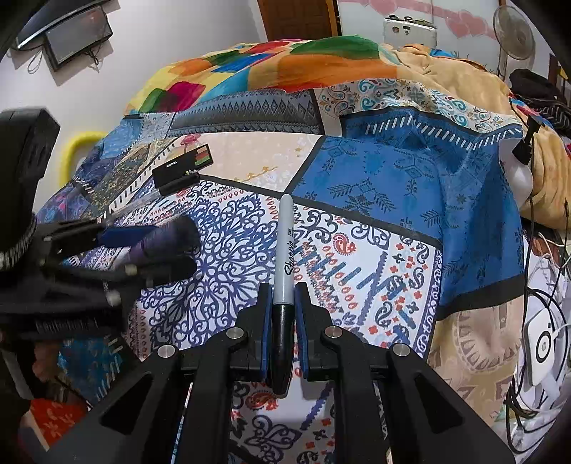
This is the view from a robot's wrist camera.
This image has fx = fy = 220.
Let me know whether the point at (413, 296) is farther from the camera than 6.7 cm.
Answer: Yes
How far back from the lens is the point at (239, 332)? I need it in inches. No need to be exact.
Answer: About 3 in
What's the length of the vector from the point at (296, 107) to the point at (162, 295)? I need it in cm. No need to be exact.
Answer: About 28 cm
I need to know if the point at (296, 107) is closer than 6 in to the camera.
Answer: No
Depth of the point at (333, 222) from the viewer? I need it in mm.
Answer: About 150 mm
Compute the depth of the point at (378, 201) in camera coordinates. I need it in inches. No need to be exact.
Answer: About 6 in
